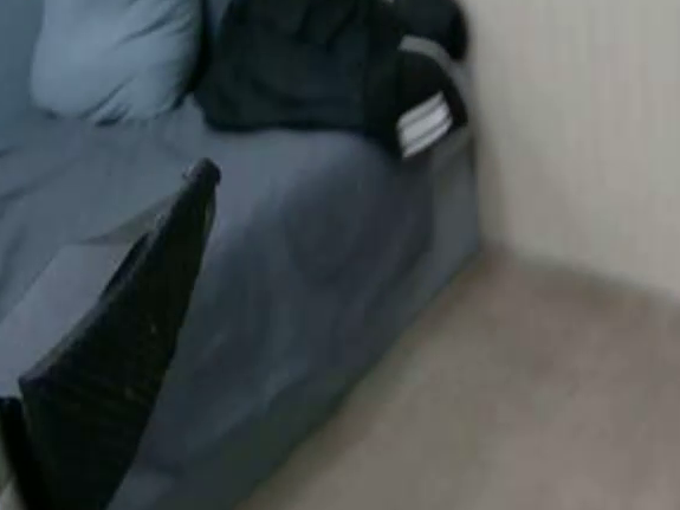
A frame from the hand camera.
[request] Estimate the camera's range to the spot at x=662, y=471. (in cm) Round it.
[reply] I'd say 61 cm.
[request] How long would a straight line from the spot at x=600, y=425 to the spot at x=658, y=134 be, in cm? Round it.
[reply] I'd say 30 cm.
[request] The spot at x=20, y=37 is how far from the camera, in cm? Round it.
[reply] I'd estimate 162 cm.
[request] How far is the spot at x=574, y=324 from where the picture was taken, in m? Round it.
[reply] Its depth is about 0.83 m.
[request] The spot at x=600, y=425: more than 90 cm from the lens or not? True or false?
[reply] False.
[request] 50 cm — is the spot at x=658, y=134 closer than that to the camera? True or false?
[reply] False.
